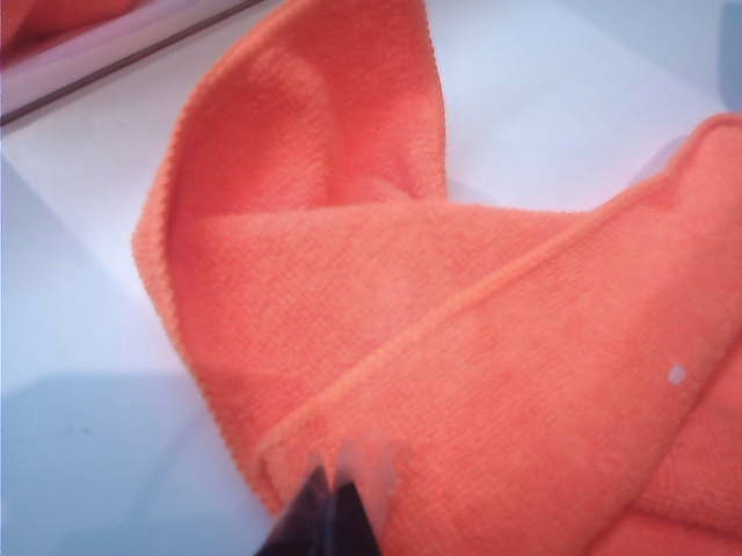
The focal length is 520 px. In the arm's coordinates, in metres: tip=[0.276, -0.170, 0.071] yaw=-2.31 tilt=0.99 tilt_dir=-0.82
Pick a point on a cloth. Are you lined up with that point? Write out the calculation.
Cloth: pixel (545, 359)
Where the gripper would land if it went straight down: (319, 509)
Error right in the image: about 0.052 m
Error up in the image: about 0.034 m
Image right, in the arm's axes = (cos(yaw), sin(yaw)) = (cos(-2.31), sin(-2.31)) = (-0.674, -0.739)
Image up, in the arm's axes = (-sin(yaw), cos(yaw)) = (0.739, -0.674)
Move = error right * image right + error up * image up = 0.052 * (-0.674, -0.739) + 0.034 * (0.739, -0.674) = (-0.010, -0.061) m
New position = tip + move = (0.276, -0.170) + (-0.010, -0.061) = (0.266, -0.231) m
Length of the move = sqrt((-0.010)^2 + (-0.061)^2) = 0.062 m
Lined up (within 0.02 m)? 0.062 >= 0.02, so no
